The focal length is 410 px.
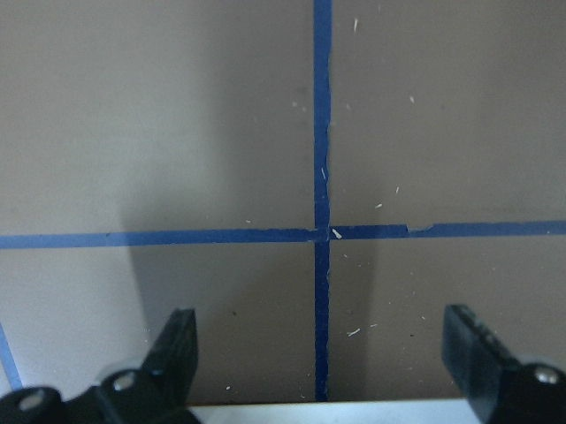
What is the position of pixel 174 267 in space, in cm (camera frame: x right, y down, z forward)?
(-7.7, 3.9, 28.1)

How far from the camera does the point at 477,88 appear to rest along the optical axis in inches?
9.34

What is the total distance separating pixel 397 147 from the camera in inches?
9.81

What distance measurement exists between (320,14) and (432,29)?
0.063 metres

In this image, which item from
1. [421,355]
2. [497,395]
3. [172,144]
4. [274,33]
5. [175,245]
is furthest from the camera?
[421,355]

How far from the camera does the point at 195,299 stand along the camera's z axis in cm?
28.8

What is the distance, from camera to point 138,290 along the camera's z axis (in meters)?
0.290

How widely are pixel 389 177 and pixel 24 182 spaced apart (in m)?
0.236

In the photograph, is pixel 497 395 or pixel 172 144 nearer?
pixel 497 395

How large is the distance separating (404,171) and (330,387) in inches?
6.73

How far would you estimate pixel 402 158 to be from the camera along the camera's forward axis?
0.251 m

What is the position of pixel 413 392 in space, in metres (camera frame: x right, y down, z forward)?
(0.095, 0.136, 0.307)

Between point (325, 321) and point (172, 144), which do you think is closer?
point (172, 144)

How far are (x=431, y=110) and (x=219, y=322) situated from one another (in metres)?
0.200

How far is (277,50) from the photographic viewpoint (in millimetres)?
234

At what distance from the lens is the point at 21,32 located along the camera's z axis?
23.6 centimetres

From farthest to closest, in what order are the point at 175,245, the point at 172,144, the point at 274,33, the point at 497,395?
the point at 175,245, the point at 172,144, the point at 274,33, the point at 497,395

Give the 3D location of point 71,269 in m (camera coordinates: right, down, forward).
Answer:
(-0.152, 0.041, 0.287)

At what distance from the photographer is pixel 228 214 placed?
266mm

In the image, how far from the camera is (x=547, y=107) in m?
0.239

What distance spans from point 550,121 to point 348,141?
0.119m

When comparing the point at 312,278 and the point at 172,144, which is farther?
the point at 312,278

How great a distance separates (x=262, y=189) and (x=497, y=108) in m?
0.149
